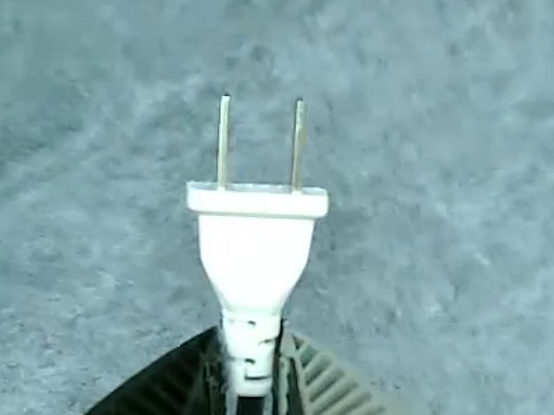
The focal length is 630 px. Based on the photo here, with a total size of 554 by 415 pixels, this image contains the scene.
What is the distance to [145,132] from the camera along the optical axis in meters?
0.137

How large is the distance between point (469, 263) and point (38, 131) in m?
0.109

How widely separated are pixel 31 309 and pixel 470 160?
111 millimetres

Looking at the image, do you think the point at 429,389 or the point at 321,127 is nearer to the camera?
the point at 321,127

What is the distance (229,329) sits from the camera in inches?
4.78

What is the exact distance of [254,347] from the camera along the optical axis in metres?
0.122

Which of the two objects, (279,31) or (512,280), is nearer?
(279,31)

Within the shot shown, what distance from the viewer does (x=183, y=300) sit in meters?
0.156

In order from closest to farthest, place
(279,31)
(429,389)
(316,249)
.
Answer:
(279,31), (316,249), (429,389)

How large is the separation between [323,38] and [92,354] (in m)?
0.096

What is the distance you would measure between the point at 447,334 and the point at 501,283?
20mm

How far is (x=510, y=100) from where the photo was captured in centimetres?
14.6

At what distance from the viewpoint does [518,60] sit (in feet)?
0.466

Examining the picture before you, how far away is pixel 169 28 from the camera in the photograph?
0.129m

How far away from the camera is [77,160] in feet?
0.451

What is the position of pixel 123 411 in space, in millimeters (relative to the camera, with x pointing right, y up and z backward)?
(-25, -33, -99)

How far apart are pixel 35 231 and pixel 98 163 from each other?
2.2 centimetres

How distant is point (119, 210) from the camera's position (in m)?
0.144

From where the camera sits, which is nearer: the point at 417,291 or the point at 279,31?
the point at 279,31

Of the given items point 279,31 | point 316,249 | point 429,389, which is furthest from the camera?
point 429,389

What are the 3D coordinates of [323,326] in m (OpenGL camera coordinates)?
(0.012, -0.032, -0.166)

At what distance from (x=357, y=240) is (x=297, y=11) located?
0.183 feet

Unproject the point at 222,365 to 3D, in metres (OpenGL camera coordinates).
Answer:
(-0.011, -0.031, -0.120)
